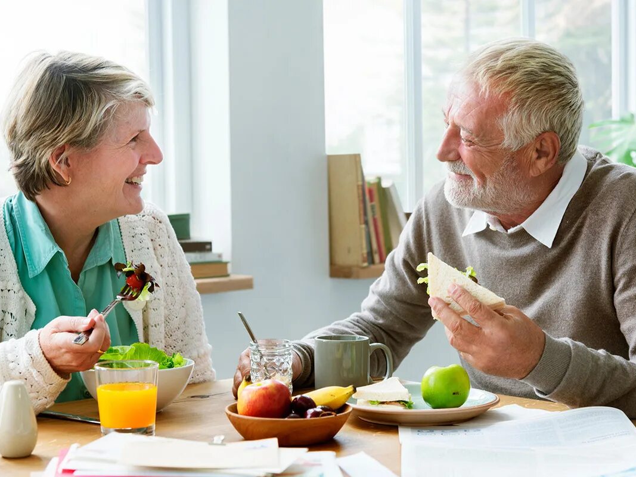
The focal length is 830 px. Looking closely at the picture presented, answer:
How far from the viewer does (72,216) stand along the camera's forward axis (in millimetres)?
1817

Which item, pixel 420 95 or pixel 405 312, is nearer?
pixel 405 312

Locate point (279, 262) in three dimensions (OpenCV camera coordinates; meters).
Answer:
(-0.15, 0.09, 3.12)

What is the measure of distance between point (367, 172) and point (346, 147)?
6.6 inches

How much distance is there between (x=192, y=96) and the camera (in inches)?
119

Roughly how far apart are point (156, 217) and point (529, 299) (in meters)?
0.88

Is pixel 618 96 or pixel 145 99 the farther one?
pixel 618 96

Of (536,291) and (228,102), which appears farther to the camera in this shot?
(228,102)

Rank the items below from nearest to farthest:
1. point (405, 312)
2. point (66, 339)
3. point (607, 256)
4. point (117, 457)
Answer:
1. point (117, 457)
2. point (66, 339)
3. point (607, 256)
4. point (405, 312)

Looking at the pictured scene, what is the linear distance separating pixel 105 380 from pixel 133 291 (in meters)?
0.27

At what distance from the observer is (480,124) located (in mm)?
1830

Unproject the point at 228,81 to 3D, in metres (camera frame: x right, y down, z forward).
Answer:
(-0.31, -0.55, 2.91)

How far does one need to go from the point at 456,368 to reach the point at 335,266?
188cm

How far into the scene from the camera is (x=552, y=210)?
5.90 feet

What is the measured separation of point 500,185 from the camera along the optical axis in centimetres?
183

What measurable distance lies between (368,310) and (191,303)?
431 mm

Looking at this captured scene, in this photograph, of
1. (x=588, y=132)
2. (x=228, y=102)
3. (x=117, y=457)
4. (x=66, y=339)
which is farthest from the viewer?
(x=588, y=132)

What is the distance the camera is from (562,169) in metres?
1.87

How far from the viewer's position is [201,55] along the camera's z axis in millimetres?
2989

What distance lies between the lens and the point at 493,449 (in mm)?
1209

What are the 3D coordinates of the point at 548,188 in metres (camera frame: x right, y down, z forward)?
(0.52, -0.11, 1.87)

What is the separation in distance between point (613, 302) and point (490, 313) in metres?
0.47

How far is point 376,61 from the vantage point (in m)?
3.61
